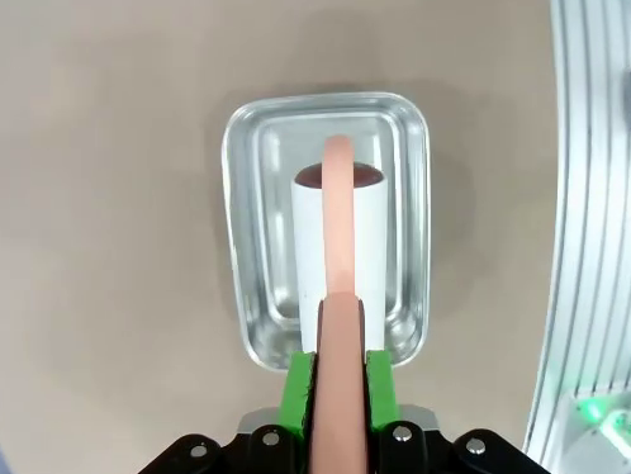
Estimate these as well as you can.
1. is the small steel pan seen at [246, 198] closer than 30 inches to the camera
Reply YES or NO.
YES.
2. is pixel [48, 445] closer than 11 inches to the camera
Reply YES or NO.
NO.
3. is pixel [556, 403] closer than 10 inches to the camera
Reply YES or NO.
NO.
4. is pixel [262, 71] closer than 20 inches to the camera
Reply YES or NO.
YES.
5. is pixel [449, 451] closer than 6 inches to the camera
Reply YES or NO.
YES.
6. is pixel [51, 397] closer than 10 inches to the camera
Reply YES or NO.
NO.
